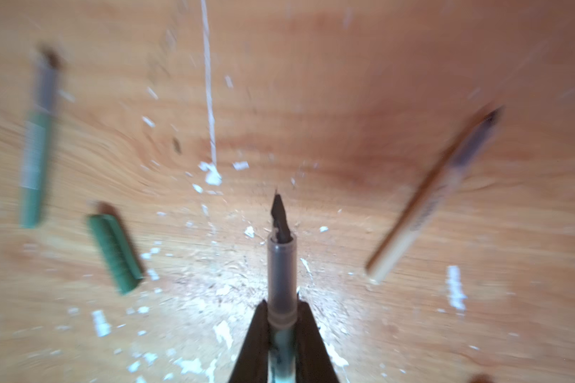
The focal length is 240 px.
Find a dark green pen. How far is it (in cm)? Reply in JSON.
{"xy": [36, 145], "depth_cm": 16.8}
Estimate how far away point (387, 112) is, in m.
0.15
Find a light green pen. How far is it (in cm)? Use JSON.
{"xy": [282, 282], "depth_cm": 7.9}
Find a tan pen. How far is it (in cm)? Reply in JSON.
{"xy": [430, 202], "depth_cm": 14.6}
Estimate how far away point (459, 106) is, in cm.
14.7
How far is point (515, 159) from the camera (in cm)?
14.6
